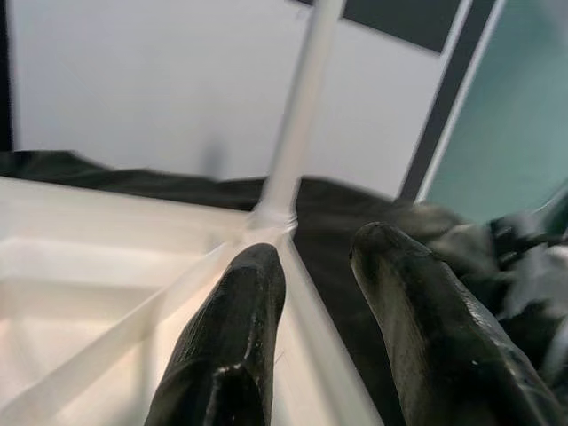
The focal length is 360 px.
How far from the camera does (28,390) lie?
17.5cm

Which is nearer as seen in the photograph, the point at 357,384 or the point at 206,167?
the point at 357,384

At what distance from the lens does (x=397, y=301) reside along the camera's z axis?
73 mm

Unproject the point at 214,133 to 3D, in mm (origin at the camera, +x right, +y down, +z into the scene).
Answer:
(-125, -133, 614)

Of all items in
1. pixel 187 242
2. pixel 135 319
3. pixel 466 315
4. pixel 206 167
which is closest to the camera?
pixel 466 315

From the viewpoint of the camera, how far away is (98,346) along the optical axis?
0.21m

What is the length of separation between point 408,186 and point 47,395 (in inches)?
30.92

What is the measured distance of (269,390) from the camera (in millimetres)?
65

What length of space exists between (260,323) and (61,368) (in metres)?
0.18

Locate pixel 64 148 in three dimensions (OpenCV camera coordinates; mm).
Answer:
(-324, -91, 517)

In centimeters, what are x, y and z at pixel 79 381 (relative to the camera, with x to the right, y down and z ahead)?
(-11.2, 9.2, 19.2)

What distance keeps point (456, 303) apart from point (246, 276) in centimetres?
4.0

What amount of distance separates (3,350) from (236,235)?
0.679 ft

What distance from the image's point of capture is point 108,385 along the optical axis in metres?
0.20

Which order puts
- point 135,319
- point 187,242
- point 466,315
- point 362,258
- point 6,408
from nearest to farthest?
point 466,315 < point 362,258 < point 6,408 < point 135,319 < point 187,242

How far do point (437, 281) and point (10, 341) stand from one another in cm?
23.6

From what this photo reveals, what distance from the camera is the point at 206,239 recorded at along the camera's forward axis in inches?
13.92

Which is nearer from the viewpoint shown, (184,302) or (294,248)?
(184,302)

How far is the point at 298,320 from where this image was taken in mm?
274

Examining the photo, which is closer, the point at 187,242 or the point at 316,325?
the point at 316,325

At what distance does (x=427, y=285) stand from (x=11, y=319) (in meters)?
0.25

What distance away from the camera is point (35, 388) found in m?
0.18

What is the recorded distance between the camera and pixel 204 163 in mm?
627
